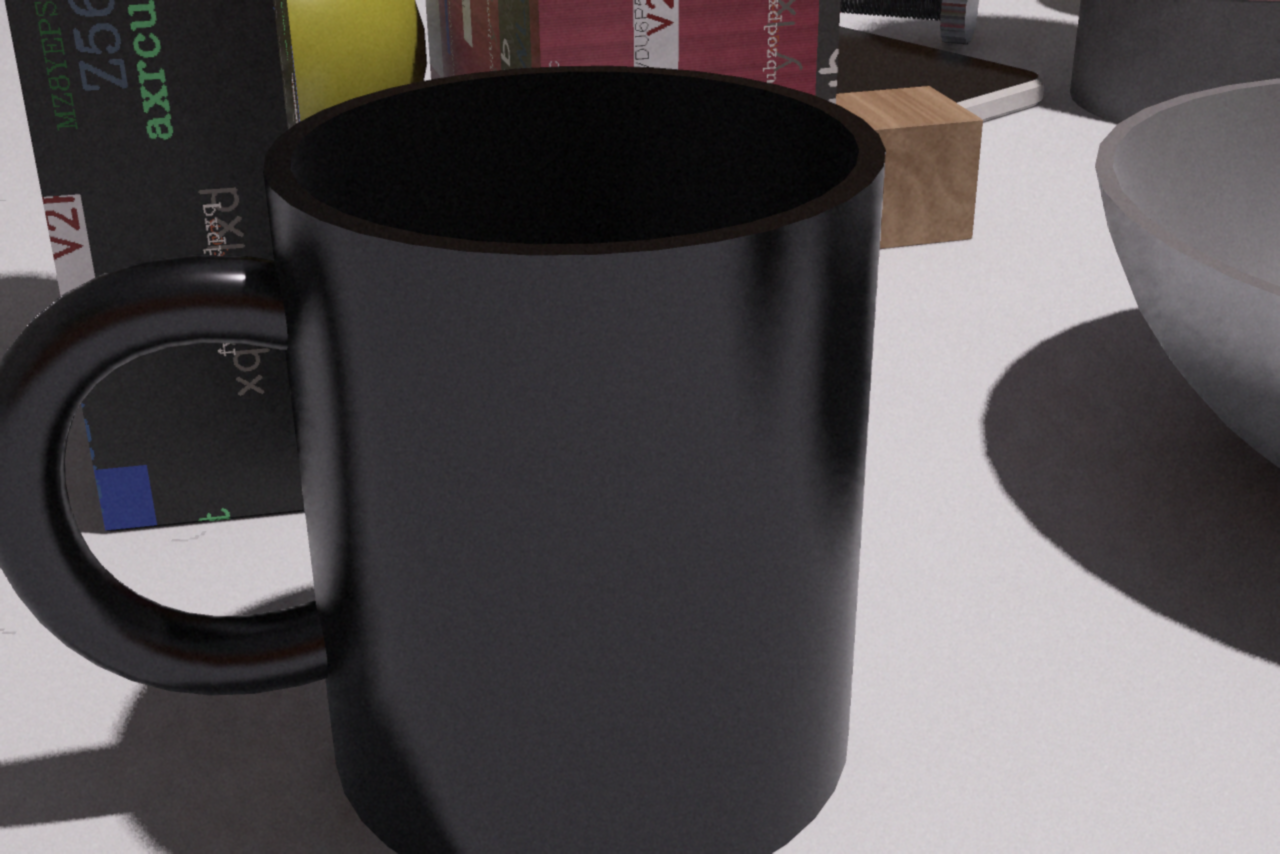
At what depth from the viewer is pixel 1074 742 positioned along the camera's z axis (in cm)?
21.6

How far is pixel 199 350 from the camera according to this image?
25.6 cm

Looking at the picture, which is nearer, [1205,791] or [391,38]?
[1205,791]

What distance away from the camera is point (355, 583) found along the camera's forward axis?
182 mm

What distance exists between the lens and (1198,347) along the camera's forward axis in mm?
247

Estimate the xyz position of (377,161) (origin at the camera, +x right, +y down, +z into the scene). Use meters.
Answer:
(-0.034, -0.034, 0.204)

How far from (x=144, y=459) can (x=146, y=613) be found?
7.4cm

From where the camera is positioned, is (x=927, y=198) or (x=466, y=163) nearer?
(x=466, y=163)

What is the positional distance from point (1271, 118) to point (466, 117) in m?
0.187

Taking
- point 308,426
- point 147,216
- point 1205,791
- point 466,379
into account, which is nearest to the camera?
point 466,379

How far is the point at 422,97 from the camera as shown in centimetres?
20.6

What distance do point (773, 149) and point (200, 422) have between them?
111 millimetres

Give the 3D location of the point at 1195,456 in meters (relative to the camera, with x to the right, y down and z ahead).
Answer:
(0.101, 0.005, 0.288)

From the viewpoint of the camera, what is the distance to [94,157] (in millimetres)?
239

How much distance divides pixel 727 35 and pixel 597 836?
0.648ft

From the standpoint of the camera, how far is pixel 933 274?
14.46 inches

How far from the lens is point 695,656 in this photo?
0.176m
